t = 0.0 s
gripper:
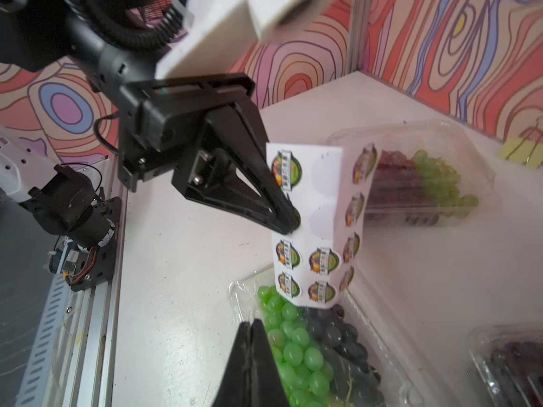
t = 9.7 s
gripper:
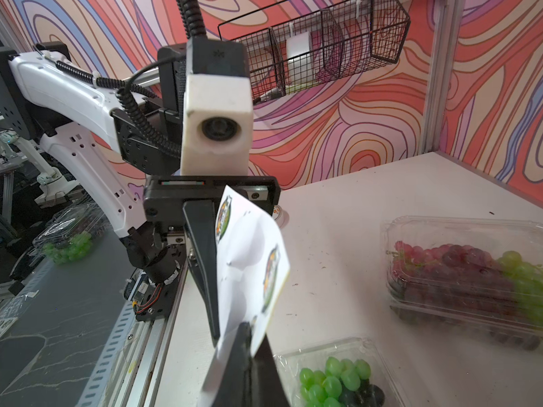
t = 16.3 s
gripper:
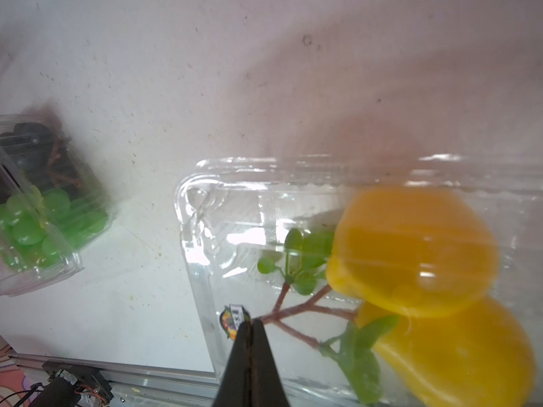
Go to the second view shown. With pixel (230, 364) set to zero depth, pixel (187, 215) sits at 78 mm.
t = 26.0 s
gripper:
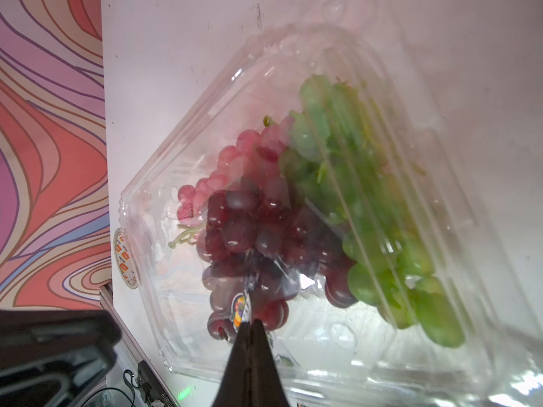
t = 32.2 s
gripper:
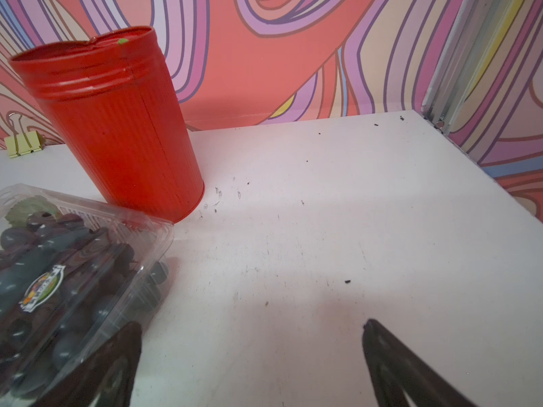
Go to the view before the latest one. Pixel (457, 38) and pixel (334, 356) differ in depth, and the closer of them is pixel (457, 38).
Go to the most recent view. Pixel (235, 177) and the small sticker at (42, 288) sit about 208 mm from each other.
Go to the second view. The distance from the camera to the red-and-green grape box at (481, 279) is 317 mm.
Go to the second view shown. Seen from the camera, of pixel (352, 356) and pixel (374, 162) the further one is pixel (374, 162).
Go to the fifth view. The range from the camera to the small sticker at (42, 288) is 120 mm.
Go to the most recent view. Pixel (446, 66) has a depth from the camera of 374 mm.
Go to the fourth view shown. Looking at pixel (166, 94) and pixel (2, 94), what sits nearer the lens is pixel (166, 94).
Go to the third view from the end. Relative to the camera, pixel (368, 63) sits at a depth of 115 mm.
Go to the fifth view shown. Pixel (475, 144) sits 352 mm from the camera.
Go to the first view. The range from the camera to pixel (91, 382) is 279 mm.
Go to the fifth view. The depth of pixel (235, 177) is 294 mm.
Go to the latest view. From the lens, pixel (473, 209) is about 239 mm away.
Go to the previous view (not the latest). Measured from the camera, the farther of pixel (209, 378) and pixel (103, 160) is pixel (103, 160).
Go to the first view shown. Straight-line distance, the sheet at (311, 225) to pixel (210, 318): 244 mm.
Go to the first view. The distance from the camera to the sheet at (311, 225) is 146 mm.
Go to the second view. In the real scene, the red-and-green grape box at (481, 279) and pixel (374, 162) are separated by 507 mm, point to point.
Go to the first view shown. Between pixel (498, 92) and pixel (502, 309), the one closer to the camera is pixel (502, 309).
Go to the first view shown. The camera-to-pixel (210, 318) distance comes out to 313 mm.
